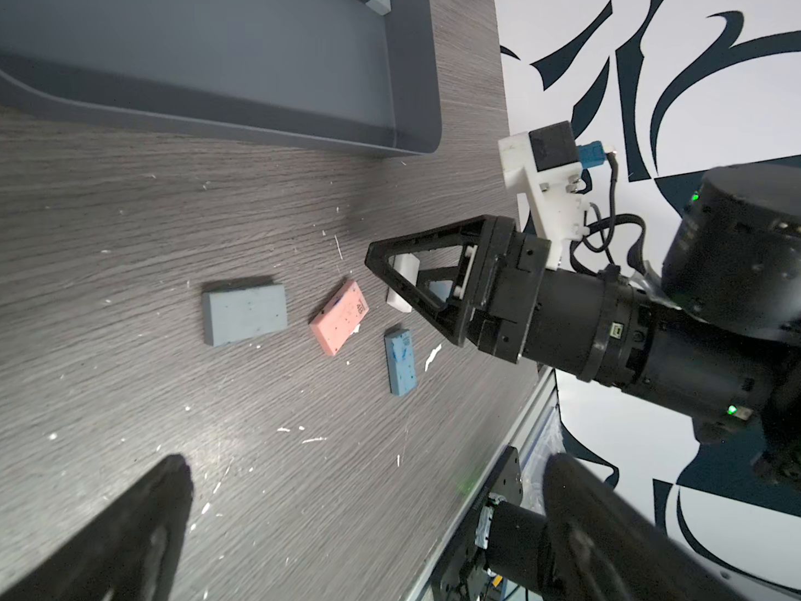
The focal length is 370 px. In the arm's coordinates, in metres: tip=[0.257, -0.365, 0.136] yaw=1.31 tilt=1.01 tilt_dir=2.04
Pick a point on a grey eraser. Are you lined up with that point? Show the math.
Grey eraser: at (242, 314)
Where the gripper would land if lowered straight down: (164, 407)
Offset right in the image ≈ 0.032 m
Offset up in the image ≈ 0.041 m
Image right, in the arm's axes = (cos(yaw), sin(yaw)) = (cos(1.31), sin(1.31)) = (0.258, 0.966)
Image up, in the arm's axes = (-sin(yaw), cos(yaw)) = (-0.966, 0.258)
Move = offset right × image right + offset up × image up = 0.032 × (0.258, 0.966) + 0.041 × (-0.966, 0.258) = (-0.031, 0.041) m
New position = tip + move = (0.257, -0.365) + (-0.031, 0.041) = (0.226, -0.324) m
Distance to move = √((-0.031)² + 0.041²) = 0.051 m
Lined up (within 0.02 m)? 0.051 ≥ 0.02, so no
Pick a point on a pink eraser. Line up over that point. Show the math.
Pink eraser: at (334, 325)
Where the gripper would land if lowered straight down: (164, 407)
Offset right in the image ≈ 0.100 m
Offset up in the image ≈ 0.035 m
Image right, in the arm's axes = (cos(yaw), sin(yaw)) = (cos(1.31), sin(1.31)) = (0.258, 0.966)
Image up, in the arm's axes = (-sin(yaw), cos(yaw)) = (-0.966, 0.258)
Move = offset right × image right + offset up × image up = 0.100 × (0.258, 0.966) + 0.035 × (-0.966, 0.258) = (-0.008, 0.106) m
New position = tip + move = (0.257, -0.365) + (-0.008, 0.106) = (0.249, -0.259) m
Distance to move = √((-0.008)² + 0.106²) = 0.106 m
Lined up to begin with (within 0.02 m)? 0.106 ≥ 0.02, so no
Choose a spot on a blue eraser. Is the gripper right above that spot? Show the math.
Blue eraser: at (400, 341)
Where the gripper would land if lowered straight down: (164, 407)
Offset right in the image ≈ 0.175 m
Offset up in the image ≈ 0.022 m
Image right, in the arm's axes = (cos(yaw), sin(yaw)) = (cos(1.31), sin(1.31)) = (0.258, 0.966)
Image up, in the arm's axes = (-sin(yaw), cos(yaw)) = (-0.966, 0.258)
Move = offset right × image right + offset up × image up = 0.175 × (0.258, 0.966) + 0.022 × (-0.966, 0.258) = (0.024, 0.175) m
New position = tip + move = (0.257, -0.365) + (0.024, 0.175) = (0.281, -0.190) m
Distance to move = √(0.024² + 0.175²) = 0.177 m
Lined up (within 0.02 m)? 0.177 ≥ 0.02, so no
